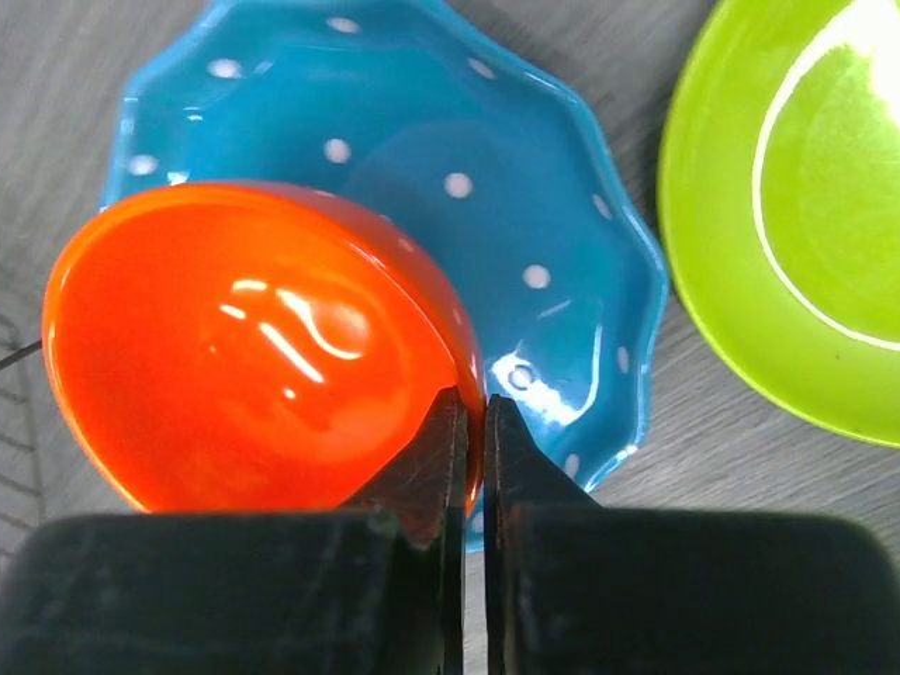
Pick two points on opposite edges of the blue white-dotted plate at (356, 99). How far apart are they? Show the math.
Physical size ≈ 16.3 cm
Opposite edges: (173, 45), (656, 328)
Apparent size = sqrt((656 - 173)^2 + (328 - 45)^2) = 560 px
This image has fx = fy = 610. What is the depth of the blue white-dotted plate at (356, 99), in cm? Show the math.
Depth = focal length * physical size / apparent size = 610 * 16.3 / 560 = 17.8 cm
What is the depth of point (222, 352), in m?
0.17
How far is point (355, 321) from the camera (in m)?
0.16
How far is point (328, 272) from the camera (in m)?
0.15
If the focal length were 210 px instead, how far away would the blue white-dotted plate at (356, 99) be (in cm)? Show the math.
Depth = focal length * physical size / apparent size = 210 * 16.3 / 560 = 6.1 cm
